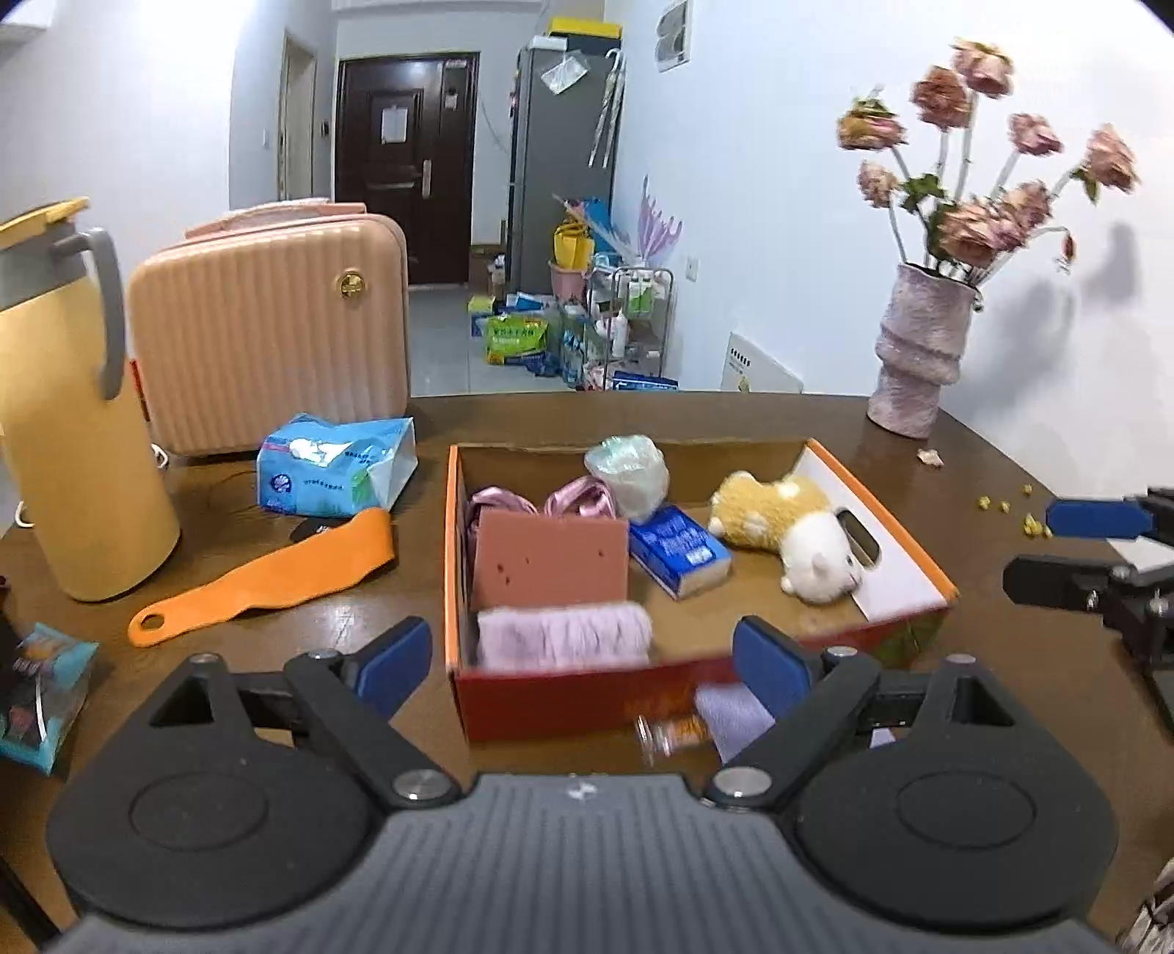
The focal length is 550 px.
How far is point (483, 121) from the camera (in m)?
3.77
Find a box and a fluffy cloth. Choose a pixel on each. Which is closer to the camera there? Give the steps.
Box: at (548, 710), depth: about 27.1 cm
Fluffy cloth: at (605, 634), depth: about 30.2 cm
Depths: 27.1 < 30.2
Answer: box
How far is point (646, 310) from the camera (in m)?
2.01
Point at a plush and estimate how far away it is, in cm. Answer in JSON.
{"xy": [789, 518], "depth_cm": 42.2}
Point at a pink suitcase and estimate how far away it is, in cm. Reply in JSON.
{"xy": [271, 316], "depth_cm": 44.5}
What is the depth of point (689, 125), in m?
1.77
